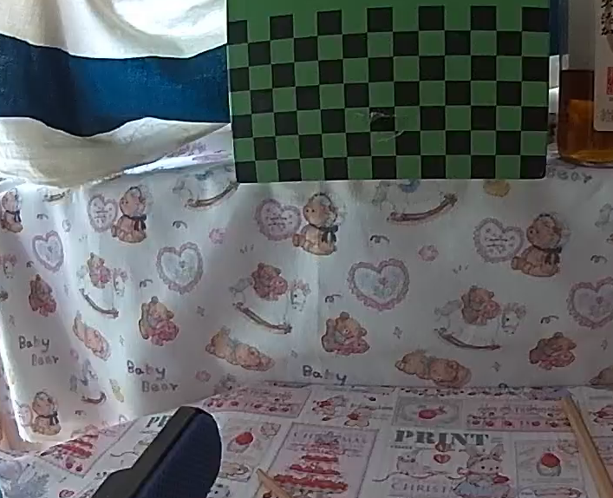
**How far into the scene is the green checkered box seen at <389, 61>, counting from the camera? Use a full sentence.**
The camera is separated from the green checkered box seen at <389, 61> by 260 mm.

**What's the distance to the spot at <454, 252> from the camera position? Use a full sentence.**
In camera coordinates, the spot at <454, 252> has a depth of 300 mm.

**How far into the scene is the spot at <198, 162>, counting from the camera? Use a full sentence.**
The spot at <198, 162> is at a depth of 361 mm.

